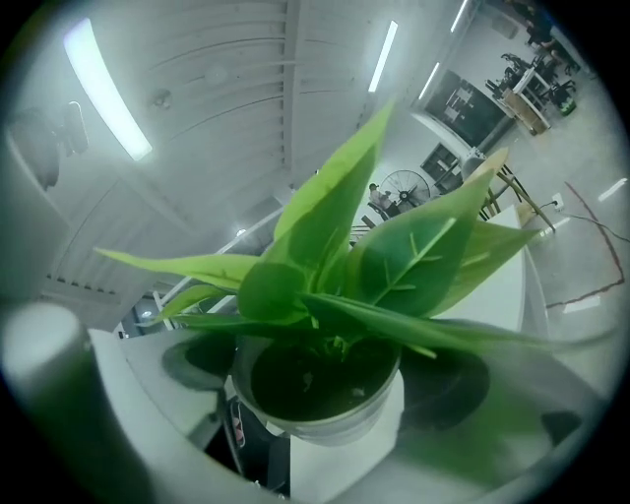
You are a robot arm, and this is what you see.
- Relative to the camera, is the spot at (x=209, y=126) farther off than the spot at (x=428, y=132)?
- No.
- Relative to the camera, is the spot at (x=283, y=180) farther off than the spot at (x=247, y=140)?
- Yes.
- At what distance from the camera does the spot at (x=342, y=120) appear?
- Roughly 2.31 m.
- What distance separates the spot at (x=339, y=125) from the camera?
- Roughly 2.39 m.
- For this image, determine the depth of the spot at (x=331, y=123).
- Roughly 2.23 m.
